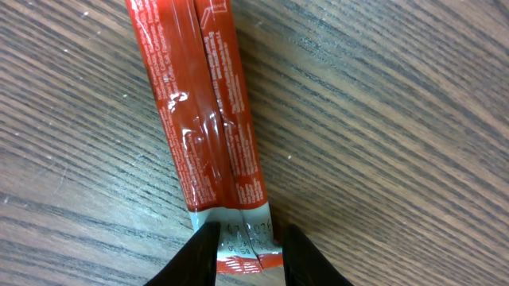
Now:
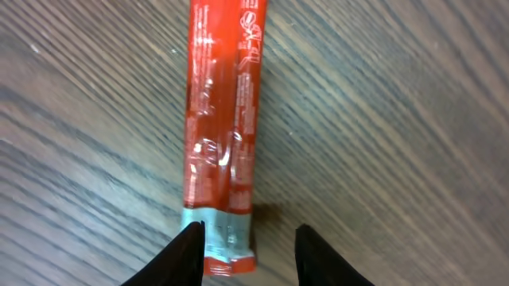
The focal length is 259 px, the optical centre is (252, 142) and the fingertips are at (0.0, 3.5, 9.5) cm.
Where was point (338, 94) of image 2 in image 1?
[338, 97]
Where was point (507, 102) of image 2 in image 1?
out of view
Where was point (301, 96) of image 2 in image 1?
[293, 111]
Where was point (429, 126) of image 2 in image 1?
[464, 108]
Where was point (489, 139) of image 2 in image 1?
out of view
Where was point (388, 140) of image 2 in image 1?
[412, 137]
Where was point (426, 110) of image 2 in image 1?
[459, 89]
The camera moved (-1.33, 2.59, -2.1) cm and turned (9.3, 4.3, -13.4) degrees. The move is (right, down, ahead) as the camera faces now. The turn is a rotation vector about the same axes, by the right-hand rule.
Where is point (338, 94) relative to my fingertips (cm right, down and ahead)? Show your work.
In image 1: (338, 97)
Lens distortion: small
Corrected for the turn = (338, 97) rotated by (-9.3, -4.3, 13.4) degrees = (319, 158)
Disparity in y = 158 - 94 = 64 px
Pixels from centre = 158 - 142 = 16 px
Depth = (focal length * move down - pixels from centre * move ahead) / disparity = (259 * 2.59 - 16 * (-2.1)) / 64 = (670.81 - (-33.6)) / 64 = 704.41 / 64 = 11.0 cm
Right of the camera = (x - centre x) * depth / focal length = (338 - 252) * 11.0 / 259 = 3.7 cm
Down from the camera = (y - centre y) * depth / focal length = (94 - 142) * 11.0 / 259 = -2.0 cm
From the fingertips = (right, down, depth) - fingertips = (3.7, -2.0, 11.0) - (0.0, 3.5, 9.5) = (3.7, -5.5, 1.5) cm
If I closed now, would that point be between the fingertips? no
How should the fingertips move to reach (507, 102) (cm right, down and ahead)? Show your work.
In image 1: out of view, so can't triangulate
Depth by eye: about 11.2 cm
Right of the camera = (x - centre x) * depth / focal length = (507 - 252) * 11.2 / 259 = 11.0 cm
Down from the camera = (y - centre y) * depth / focal length = (102 - 142) * 11.2 / 259 = -1.7 cm
From the fingertips = (right, down, depth) - fingertips = (11.0, -1.7, 11.2) - (0.0, 3.5, 9.5) = (11.0, -5.2, 1.7) cm
If I closed now, would that point be between the fingertips? no
